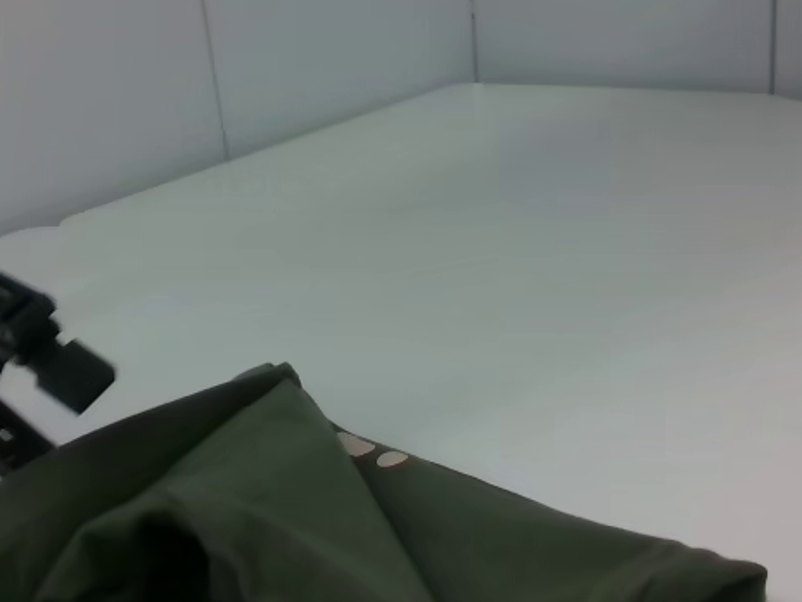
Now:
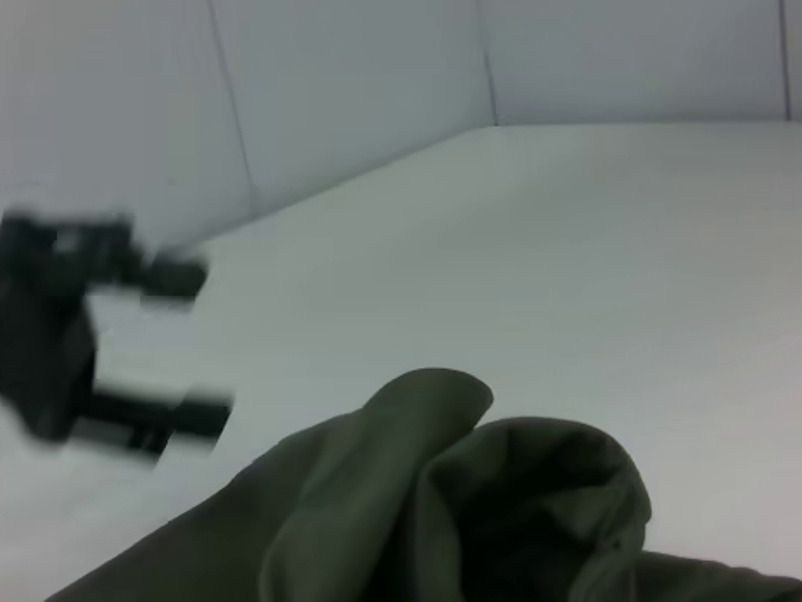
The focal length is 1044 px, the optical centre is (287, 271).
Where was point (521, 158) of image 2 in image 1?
[500, 117]
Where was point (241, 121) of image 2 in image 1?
[216, 59]
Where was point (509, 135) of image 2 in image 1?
[489, 93]
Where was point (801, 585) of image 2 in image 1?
[763, 570]
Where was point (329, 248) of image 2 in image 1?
[298, 196]
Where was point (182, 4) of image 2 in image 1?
out of view
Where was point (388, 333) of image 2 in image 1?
[353, 285]
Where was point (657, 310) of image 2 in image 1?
[629, 279]
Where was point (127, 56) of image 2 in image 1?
out of view
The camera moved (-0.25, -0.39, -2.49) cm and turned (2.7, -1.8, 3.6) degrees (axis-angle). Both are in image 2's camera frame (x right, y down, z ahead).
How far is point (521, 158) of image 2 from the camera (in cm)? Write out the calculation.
Match in image 1: (500, 117)
Lens distortion: small
With the camera's turn undone = (500, 117) rotated by (-2.7, 1.8, -3.6) degrees = (524, 152)
Parallax in y = 152 - 158 = -6 px, too small to triangulate
Depth: about 116.5 cm
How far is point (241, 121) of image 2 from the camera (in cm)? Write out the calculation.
Match in image 1: (216, 59)
Lens distortion: small
With the camera's turn undone = (216, 59) rotated by (-2.7, 1.8, -3.6) degrees = (238, 114)
Parallax in y = 114 - 121 = -7 px, too small to triangulate
Depth: about 114.3 cm
